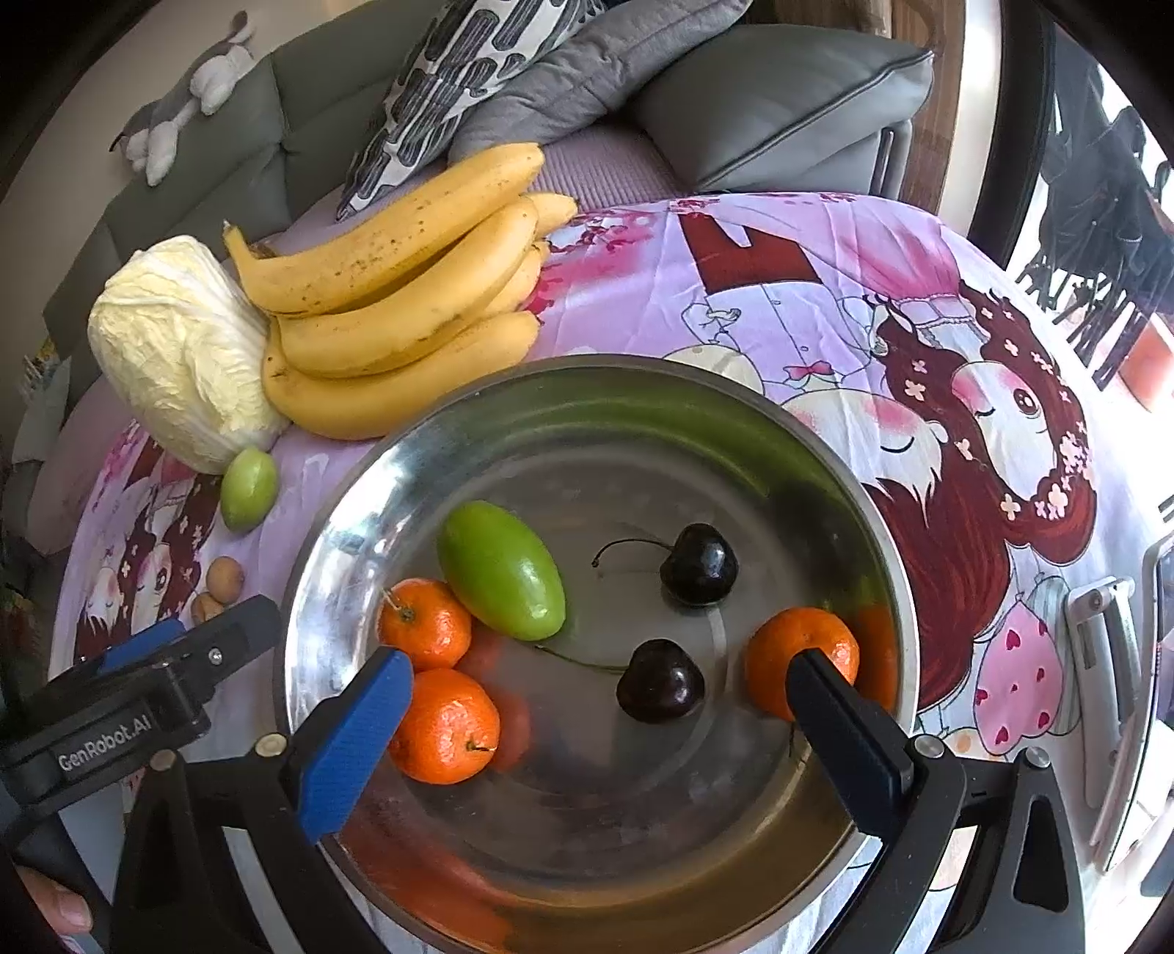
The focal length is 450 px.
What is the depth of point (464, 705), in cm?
13.0
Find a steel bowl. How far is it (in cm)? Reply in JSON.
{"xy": [605, 829], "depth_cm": 13.1}
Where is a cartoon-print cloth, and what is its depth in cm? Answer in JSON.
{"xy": [850, 310], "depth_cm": 21.5}
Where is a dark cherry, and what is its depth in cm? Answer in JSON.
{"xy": [662, 684], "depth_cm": 13.5}
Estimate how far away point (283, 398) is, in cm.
21.0
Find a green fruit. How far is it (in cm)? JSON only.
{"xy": [495, 561], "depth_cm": 14.8}
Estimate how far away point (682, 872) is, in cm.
11.7
